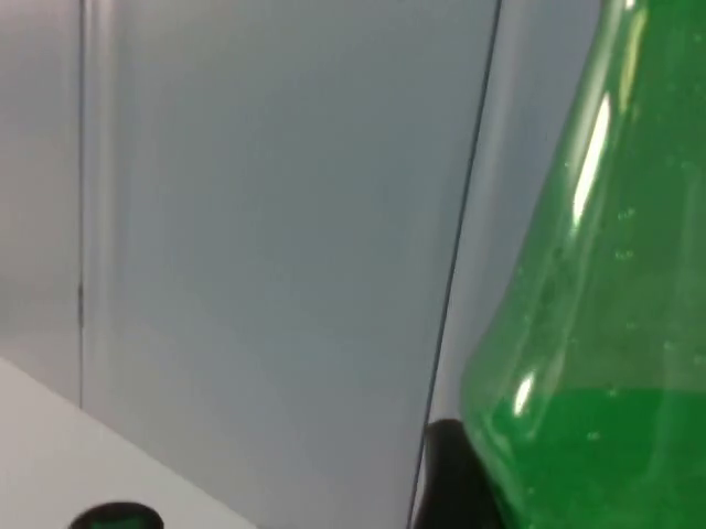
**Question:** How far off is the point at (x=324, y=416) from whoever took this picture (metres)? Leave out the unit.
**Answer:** 0.492

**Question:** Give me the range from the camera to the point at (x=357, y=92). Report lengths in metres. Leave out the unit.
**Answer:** 0.420

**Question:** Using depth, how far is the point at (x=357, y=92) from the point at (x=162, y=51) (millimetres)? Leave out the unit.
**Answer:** 192

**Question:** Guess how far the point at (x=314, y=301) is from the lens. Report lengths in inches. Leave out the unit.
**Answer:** 18.8

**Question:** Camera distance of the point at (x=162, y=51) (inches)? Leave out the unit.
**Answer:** 20.6

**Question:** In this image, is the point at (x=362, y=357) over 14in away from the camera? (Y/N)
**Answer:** Y

